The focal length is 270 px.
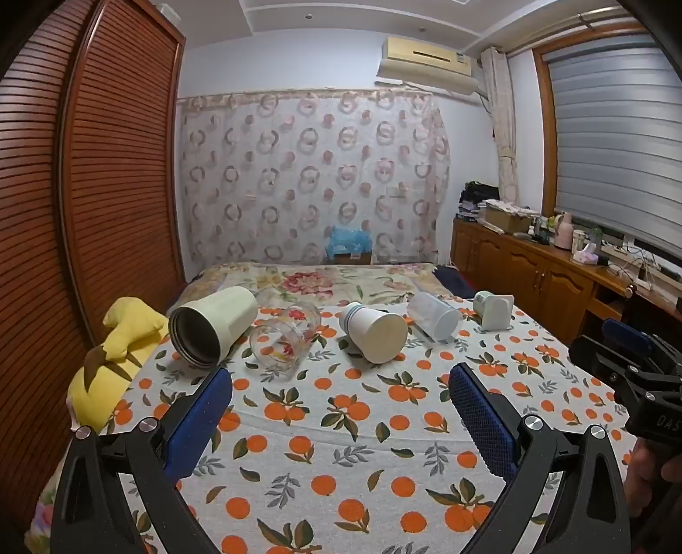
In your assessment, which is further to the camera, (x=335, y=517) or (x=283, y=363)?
(x=283, y=363)

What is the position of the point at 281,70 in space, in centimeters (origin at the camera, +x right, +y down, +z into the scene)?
(-50.5, -177.5, 175.7)

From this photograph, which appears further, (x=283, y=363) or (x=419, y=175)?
(x=419, y=175)

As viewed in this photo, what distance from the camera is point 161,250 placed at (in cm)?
106.6

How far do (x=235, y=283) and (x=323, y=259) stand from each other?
114.1 centimetres

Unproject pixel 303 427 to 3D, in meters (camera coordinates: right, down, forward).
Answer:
(-0.038, 0.151, 0.239)

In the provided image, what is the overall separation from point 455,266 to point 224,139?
2.35 meters

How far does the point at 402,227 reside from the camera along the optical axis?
2274 mm

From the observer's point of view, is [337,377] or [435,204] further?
[435,204]

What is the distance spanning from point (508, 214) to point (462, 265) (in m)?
0.74

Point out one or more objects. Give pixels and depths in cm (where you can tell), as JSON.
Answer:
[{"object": "slatted wooden wardrobe", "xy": [79, 191]}, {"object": "translucent plastic cup", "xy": [433, 316], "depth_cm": 38.3}, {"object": "cream steel-lined tumbler", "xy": [214, 326], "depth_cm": 29.1}, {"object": "white square-based cup", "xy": [493, 309], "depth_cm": 40.8}, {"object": "yellow plush toy", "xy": [118, 357], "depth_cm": 40.0}, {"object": "orange-print cloth", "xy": [341, 431], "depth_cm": 23.6}]

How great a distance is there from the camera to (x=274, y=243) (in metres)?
2.24

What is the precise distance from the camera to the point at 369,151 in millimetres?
2068

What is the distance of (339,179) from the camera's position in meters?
2.14

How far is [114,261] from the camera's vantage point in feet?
2.31

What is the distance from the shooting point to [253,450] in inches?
8.07

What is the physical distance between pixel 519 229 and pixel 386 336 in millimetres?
1811

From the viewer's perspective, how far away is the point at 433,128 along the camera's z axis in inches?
79.12
